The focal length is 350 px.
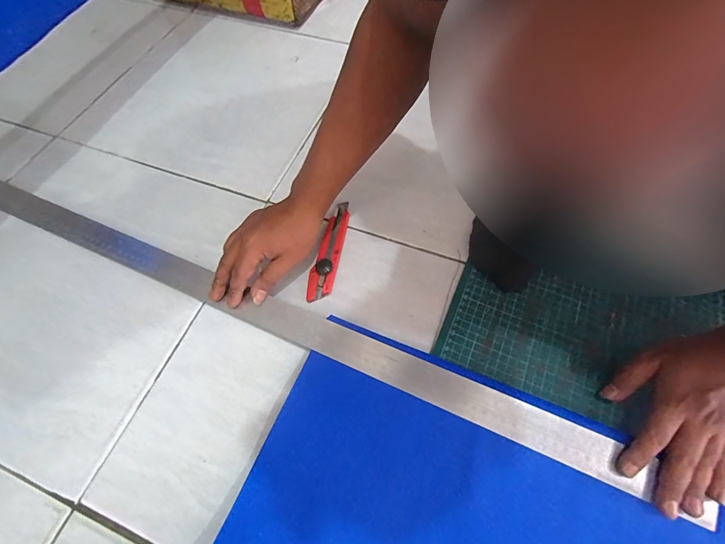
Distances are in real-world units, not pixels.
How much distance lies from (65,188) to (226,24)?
461mm

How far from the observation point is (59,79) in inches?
25.25

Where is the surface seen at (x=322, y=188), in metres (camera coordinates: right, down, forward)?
(-0.046, -0.095, 0.404)

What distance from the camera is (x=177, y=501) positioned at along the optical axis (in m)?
0.352

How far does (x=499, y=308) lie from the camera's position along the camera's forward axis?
0.428m

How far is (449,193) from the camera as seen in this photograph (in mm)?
506

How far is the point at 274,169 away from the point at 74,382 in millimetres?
371

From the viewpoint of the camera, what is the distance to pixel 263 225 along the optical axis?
0.402m

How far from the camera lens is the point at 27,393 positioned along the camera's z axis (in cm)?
39.8

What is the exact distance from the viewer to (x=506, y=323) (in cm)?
41.9

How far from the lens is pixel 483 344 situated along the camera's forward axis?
16.08 inches

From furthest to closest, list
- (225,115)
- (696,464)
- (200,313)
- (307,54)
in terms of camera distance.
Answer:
1. (307,54)
2. (225,115)
3. (200,313)
4. (696,464)

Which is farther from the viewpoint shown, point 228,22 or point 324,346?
point 228,22

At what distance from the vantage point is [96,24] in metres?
0.705

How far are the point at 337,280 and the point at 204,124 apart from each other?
1.246ft

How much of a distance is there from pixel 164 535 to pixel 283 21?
2.766ft

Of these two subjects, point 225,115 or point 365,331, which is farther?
point 225,115

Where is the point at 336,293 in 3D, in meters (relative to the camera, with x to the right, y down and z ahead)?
(-0.033, 0.027, 0.441)

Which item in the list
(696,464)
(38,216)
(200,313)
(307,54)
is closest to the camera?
(696,464)

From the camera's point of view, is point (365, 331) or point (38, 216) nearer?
point (365, 331)

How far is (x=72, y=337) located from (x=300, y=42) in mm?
633

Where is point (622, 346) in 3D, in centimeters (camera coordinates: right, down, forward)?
(29.8, 8.5, 40.5)

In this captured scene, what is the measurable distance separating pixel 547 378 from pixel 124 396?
0.466m
